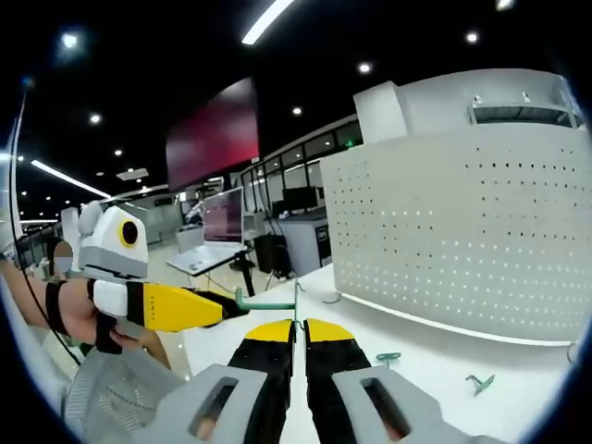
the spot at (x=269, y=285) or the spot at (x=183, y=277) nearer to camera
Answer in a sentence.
The spot at (x=269, y=285) and the spot at (x=183, y=277) differ in depth, and the closer of them is the spot at (x=269, y=285).
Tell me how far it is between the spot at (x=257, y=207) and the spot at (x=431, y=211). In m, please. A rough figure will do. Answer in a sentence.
The estimated distance from the spot at (x=431, y=211) to the spot at (x=257, y=207) is 5.9 m.
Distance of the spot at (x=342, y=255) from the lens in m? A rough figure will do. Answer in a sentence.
The estimated depth of the spot at (x=342, y=255) from the camera is 0.5 m.
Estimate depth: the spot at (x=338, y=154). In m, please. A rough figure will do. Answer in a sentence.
The depth at the spot at (x=338, y=154) is 0.4 m.
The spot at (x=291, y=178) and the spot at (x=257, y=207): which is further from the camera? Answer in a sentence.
Between the spot at (x=291, y=178) and the spot at (x=257, y=207), the object deeper in the scene is the spot at (x=257, y=207).
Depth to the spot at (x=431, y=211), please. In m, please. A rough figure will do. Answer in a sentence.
The distance between the lens and the spot at (x=431, y=211) is 0.3 m.
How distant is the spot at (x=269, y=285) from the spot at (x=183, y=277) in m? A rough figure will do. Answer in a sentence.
The estimated distance from the spot at (x=269, y=285) to the spot at (x=183, y=277) is 1.7 m.
